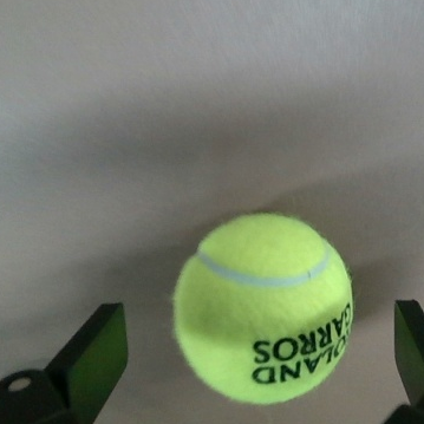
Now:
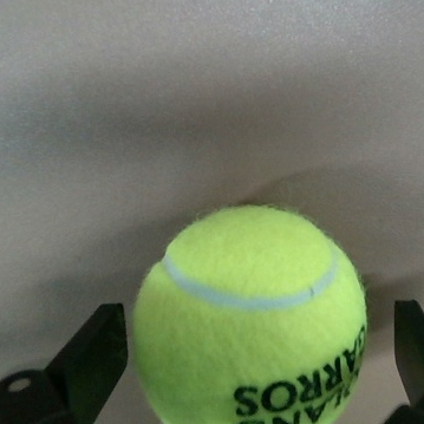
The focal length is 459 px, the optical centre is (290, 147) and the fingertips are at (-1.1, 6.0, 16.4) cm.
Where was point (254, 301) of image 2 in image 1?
[267, 281]
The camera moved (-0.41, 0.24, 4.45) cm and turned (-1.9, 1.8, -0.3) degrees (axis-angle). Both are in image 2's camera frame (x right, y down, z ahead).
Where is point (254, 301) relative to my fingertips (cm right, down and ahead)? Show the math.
In image 1: (267, 281)
Lens distortion: small
With the camera's turn undone = (267, 281) rotated by (1.9, -1.8, 0.3) degrees = (252, 265)
Parallax in y = 265 - 301 = -36 px
Pixels from centre = 265 - 147 = 118 px
Depth = (focal length * move down - pixels from centre * move ahead) / parallax = (459 * 0.24 - 118 * 4.45) / (-36) = (110.16 - 525.1) / (-36) = -414.94 / (-36) = 11.5 cm
Right of the camera = (x - centre x) * depth / focal length = (254 - 290) * 11.5 / 459 = -0.9 cm
Down from the camera = (y - centre y) * depth / focal length = (301 - 147) * 11.5 / 459 = 3.9 cm
From the fingertips = (right, down, depth) - fingertips = (-0.9, 3.9, 11.5) - (-1.1, 6.0, 16.4) = (0.2, -2.1, -4.9) cm
Would closing now pinch that exact spot? no
